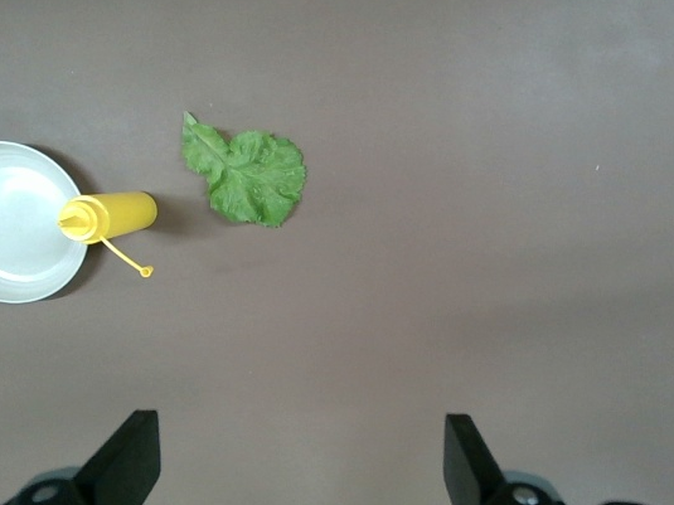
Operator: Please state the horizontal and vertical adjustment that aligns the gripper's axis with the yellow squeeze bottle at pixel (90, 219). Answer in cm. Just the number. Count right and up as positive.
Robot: (-22.1, 5.1)
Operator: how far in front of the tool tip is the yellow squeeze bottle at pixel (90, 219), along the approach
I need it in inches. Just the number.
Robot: 12.0
